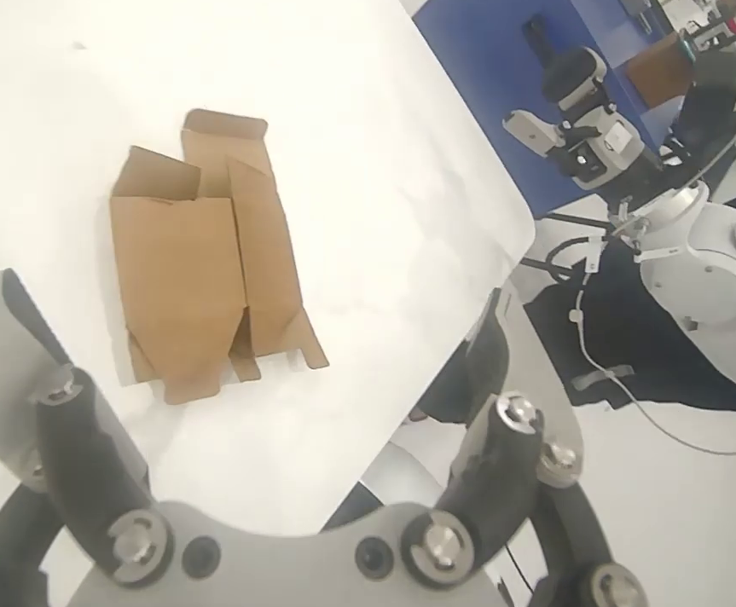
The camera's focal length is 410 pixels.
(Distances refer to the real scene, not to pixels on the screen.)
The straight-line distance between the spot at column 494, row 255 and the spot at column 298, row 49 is 34.6 centimetres.
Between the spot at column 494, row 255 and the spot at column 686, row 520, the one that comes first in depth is the spot at column 494, row 255.
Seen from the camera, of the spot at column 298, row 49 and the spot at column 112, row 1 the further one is the spot at column 298, row 49.
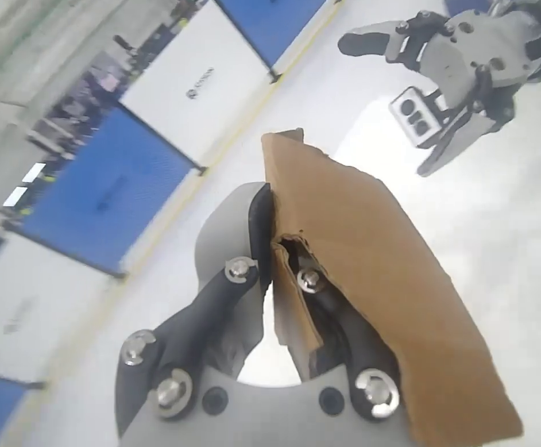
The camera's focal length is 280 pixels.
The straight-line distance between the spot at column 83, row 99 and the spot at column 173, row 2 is 230.7 centimetres.
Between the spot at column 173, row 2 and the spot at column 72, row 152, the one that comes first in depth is the spot at column 72, row 152.
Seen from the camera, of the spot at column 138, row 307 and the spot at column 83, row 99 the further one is the spot at column 83, row 99.
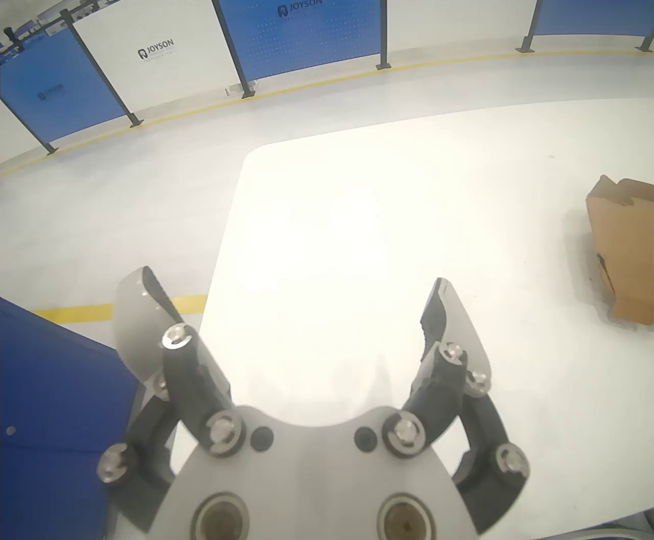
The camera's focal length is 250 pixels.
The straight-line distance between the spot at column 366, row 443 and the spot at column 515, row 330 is 24.6 centimetres.
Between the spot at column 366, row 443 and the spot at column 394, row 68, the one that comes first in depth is the spot at column 366, row 443.
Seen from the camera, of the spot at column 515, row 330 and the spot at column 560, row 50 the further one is the spot at column 560, row 50.
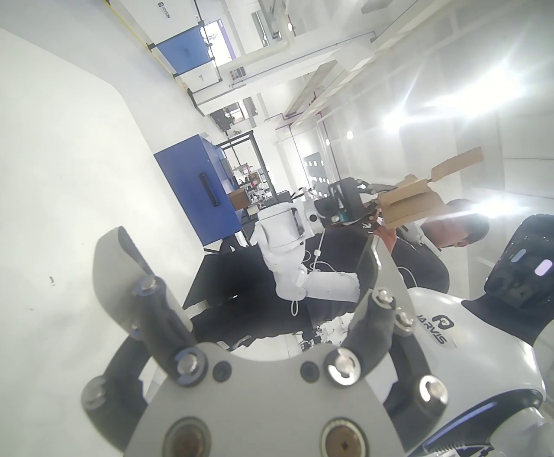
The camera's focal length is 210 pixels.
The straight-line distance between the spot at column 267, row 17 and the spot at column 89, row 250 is 700.9 centimetres.
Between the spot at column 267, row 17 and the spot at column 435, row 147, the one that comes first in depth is the spot at column 435, row 147.
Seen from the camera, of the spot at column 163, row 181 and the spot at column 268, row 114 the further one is the spot at column 268, row 114.
